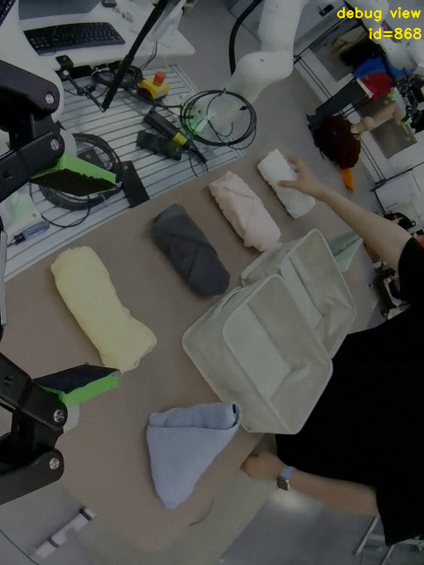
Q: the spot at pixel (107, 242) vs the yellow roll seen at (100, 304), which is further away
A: spot at pixel (107, 242)
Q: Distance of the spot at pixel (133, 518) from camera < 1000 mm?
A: yep
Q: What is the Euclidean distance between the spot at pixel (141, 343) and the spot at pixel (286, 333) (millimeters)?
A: 377
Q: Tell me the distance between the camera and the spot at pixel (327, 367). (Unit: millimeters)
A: 697
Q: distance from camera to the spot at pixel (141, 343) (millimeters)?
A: 524
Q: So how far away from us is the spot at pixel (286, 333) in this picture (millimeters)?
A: 749
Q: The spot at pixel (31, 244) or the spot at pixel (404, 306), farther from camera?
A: spot at pixel (404, 306)
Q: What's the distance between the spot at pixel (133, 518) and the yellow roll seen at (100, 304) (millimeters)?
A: 417
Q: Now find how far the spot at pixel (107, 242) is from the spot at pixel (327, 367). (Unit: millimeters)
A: 560
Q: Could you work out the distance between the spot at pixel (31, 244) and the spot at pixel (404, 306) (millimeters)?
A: 3459
